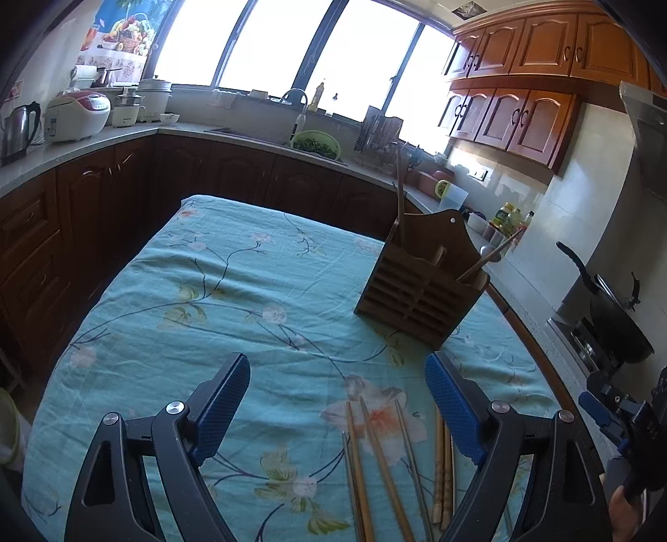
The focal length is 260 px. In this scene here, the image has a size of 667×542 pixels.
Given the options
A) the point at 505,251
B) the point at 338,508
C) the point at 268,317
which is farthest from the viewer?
the point at 505,251

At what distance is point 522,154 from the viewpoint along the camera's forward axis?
2.798 ft

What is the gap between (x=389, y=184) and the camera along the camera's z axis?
4.275 ft

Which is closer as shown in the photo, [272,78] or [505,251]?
[505,251]

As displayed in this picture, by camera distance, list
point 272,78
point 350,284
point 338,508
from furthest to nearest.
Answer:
point 272,78, point 350,284, point 338,508

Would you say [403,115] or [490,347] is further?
[403,115]

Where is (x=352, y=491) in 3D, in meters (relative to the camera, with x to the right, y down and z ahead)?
(0.013, 0.171, 0.166)

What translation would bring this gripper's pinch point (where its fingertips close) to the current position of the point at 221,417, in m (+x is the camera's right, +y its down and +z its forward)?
(-0.040, 0.011, -0.055)

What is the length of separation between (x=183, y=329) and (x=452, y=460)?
1.053 feet

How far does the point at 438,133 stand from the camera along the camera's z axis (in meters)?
1.661

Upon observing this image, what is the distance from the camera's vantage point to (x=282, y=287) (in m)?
0.354

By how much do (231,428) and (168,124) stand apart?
1.587 m

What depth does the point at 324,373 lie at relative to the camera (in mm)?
263

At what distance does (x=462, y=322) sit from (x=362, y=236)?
30.3cm

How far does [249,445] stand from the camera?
0.172 metres

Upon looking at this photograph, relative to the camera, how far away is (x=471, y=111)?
1246mm

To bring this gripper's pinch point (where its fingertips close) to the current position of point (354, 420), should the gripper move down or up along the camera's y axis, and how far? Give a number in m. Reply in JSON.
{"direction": "down", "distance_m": 0.096}

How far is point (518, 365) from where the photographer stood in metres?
0.411

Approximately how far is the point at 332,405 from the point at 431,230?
0.262 metres

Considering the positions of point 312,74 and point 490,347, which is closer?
point 490,347

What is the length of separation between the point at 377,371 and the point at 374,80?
6.796 feet

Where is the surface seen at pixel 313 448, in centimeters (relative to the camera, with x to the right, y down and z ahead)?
(-2.0, 13.9, 19.0)

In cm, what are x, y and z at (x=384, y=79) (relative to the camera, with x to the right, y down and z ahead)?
(36.9, -159.2, 149.8)

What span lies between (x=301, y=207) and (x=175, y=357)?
121.2cm

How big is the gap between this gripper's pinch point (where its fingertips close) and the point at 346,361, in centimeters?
16.7

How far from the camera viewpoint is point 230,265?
13.87 inches

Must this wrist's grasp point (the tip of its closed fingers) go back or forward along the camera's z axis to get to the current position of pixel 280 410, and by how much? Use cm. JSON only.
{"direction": "forward", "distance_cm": 8.0}
